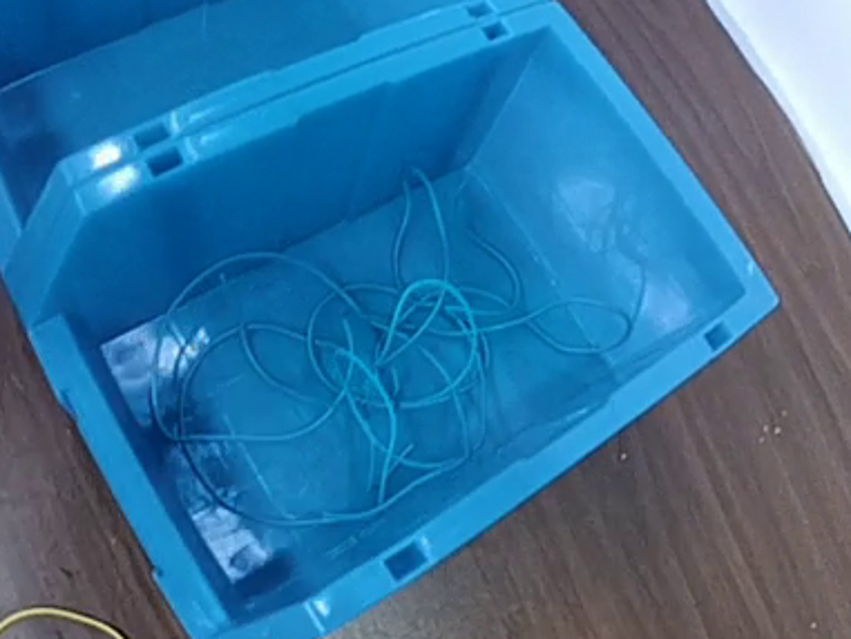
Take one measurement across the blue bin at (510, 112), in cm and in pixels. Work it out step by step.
Physical span ≈ 15.0 cm
Opposite edges: (284, 98), (505, 512)
Apparent span = √((505 - 284)² + (512 - 98)²) = 469 px
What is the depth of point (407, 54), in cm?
26.3
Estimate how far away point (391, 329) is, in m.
0.342
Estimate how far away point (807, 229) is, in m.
0.435
